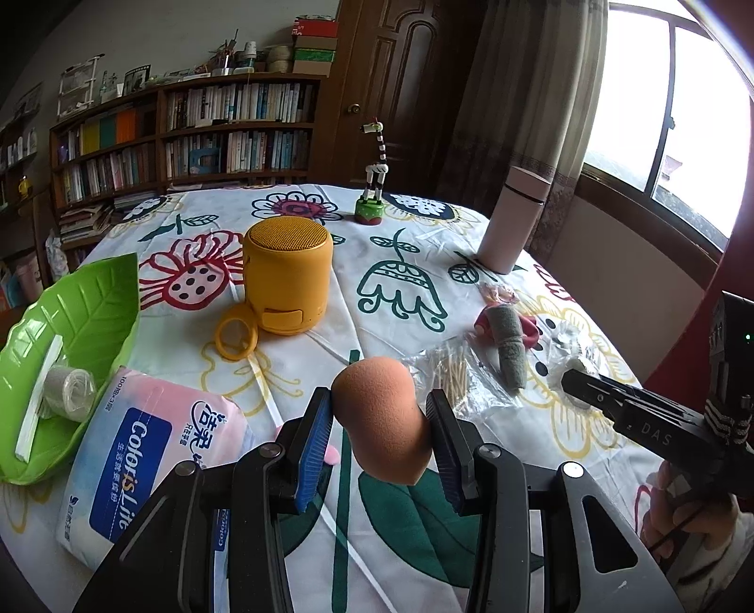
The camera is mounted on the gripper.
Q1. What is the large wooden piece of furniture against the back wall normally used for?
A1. It is normally used for storing and displaying books.

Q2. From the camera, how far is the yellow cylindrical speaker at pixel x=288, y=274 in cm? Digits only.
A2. 19.1

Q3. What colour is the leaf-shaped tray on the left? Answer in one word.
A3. Green

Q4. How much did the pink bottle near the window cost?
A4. Can't tell from the photo

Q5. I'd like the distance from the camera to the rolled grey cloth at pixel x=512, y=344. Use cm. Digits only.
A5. 24.3

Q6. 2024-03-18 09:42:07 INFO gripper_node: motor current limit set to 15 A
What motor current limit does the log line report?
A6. 15 A

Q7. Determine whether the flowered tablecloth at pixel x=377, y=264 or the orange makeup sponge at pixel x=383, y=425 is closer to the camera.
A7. orange makeup sponge

